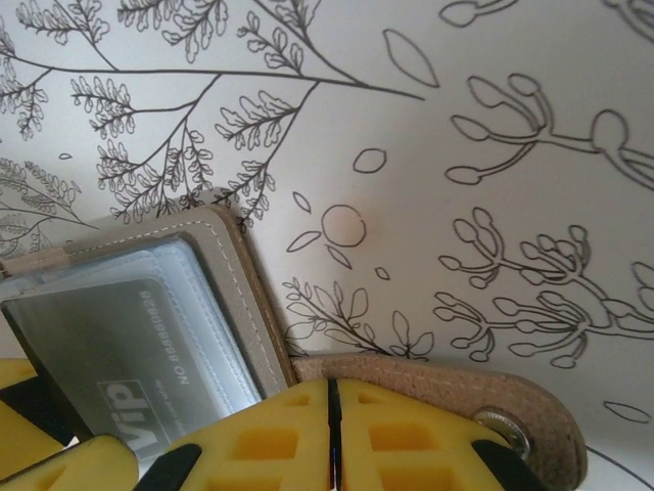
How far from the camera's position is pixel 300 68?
2.68 inches

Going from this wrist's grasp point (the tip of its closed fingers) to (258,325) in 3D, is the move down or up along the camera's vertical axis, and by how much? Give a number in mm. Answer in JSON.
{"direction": "up", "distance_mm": 18}

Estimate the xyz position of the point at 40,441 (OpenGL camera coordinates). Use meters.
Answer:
(-0.087, -0.059, -0.119)

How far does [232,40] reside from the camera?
71 millimetres

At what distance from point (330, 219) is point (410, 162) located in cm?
1.9

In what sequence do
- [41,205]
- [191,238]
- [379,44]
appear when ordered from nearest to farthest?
[379,44] → [191,238] → [41,205]

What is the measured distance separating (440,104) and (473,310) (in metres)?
0.036

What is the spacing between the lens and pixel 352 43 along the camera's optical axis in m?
0.063

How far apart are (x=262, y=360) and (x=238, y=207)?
3.6 centimetres

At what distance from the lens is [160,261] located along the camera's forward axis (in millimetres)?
90

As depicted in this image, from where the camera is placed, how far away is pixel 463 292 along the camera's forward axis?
72 millimetres

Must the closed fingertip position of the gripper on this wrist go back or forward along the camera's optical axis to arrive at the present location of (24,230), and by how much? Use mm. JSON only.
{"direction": "forward", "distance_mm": 30}

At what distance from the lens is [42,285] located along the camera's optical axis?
0.105 m

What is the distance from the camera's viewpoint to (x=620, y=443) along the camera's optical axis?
0.071m

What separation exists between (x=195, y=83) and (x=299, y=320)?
0.054 m

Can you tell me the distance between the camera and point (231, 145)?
80 millimetres

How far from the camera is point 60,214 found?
0.112 m

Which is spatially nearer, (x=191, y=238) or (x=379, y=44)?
(x=379, y=44)

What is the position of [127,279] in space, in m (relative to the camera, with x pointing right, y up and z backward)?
(-0.049, -0.008, -0.095)

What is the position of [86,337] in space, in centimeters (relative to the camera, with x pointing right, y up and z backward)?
(-6.6, -2.5, -10.7)

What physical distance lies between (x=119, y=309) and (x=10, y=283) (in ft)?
0.113

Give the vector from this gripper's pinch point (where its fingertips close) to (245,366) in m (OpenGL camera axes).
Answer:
(-0.021, 0.007, -0.001)

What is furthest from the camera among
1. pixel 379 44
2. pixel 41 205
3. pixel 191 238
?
pixel 41 205

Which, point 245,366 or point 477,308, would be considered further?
point 245,366

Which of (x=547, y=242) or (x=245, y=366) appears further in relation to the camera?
(x=245, y=366)

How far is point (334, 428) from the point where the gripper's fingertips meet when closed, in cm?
2.0
